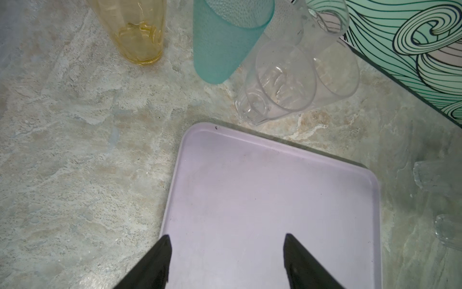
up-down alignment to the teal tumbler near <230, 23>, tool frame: up 0.12 m
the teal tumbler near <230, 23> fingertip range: 0.16 m
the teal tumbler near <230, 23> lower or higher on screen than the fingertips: higher
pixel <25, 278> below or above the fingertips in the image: below
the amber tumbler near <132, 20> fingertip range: 0.20 m
